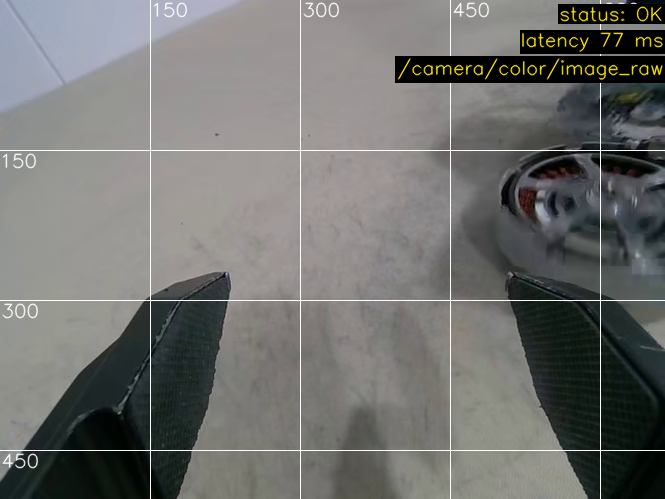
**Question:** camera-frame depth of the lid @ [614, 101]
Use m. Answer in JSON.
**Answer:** {"estimate_m": 0.229}

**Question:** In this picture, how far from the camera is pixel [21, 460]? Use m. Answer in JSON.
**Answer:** {"estimate_m": 0.052}

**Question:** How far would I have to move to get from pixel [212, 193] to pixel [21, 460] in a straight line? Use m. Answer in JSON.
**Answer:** {"estimate_m": 0.268}

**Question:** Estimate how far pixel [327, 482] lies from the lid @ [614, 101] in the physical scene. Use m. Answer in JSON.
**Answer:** {"estimate_m": 0.249}

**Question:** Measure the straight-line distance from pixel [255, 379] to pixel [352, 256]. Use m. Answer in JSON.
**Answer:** {"estimate_m": 0.085}

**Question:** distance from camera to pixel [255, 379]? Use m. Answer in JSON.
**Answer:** {"estimate_m": 0.188}

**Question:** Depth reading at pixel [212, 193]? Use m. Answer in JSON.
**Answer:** {"estimate_m": 0.306}

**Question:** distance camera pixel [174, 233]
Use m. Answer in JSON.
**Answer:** {"estimate_m": 0.281}

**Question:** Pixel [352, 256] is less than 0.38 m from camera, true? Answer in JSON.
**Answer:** {"estimate": true}

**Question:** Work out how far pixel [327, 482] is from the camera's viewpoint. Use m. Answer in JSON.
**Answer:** {"estimate_m": 0.151}

